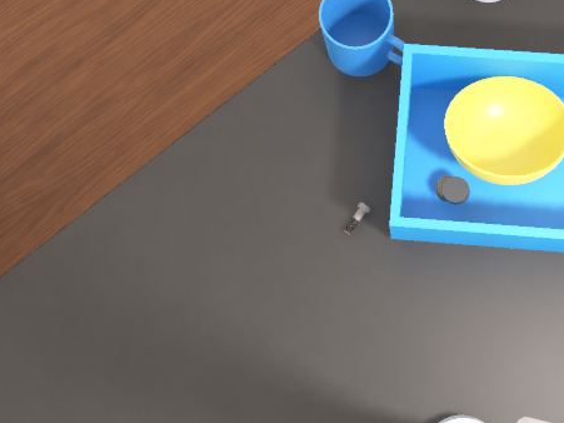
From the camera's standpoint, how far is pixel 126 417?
881mm

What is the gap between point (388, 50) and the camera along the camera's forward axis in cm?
85.9

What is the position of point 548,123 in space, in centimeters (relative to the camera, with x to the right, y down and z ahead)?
(30.2, -10.1, 78.5)

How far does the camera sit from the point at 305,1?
1.78 m

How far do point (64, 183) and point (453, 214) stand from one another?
1.20 metres

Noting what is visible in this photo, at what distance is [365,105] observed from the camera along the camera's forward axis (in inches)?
35.07

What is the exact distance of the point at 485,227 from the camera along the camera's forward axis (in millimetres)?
726

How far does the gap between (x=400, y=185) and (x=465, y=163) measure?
2.88 inches

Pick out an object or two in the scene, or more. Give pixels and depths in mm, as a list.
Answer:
- cap [455, 190]: 816 mm
- mug [359, 25]: 904 mm
- bowl [508, 129]: 812 mm

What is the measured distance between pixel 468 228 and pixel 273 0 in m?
1.21

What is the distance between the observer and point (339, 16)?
2.942ft

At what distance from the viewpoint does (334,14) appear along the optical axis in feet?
2.88

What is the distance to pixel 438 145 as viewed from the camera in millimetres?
865

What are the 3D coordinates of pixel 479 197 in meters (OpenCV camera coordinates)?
(0.239, -0.018, 0.847)
